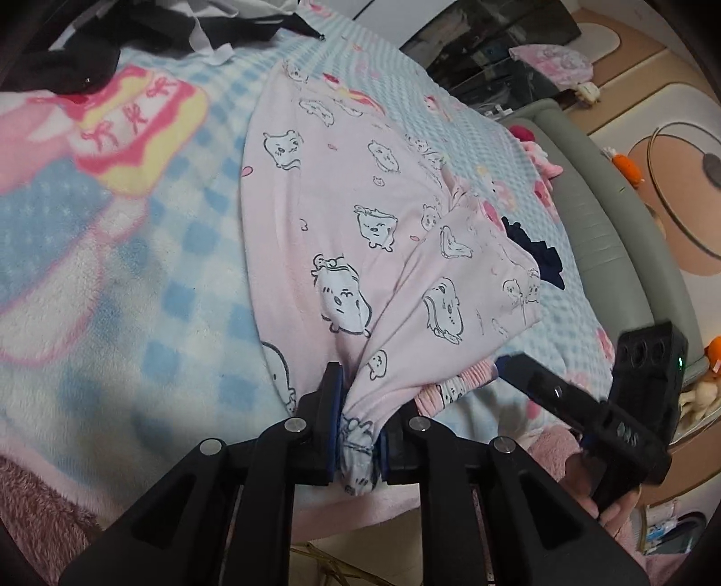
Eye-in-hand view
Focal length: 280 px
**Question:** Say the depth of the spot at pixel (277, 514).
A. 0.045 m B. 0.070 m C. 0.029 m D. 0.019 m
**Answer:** A

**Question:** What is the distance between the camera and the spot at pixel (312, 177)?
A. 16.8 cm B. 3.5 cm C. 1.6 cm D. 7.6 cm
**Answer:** A

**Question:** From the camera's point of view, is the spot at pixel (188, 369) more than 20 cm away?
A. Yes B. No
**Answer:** B

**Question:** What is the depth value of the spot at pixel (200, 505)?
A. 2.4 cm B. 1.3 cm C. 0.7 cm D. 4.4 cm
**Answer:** D

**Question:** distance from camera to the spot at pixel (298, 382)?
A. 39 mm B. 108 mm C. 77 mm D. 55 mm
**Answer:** B

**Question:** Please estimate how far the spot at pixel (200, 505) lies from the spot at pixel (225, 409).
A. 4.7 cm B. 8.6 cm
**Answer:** A

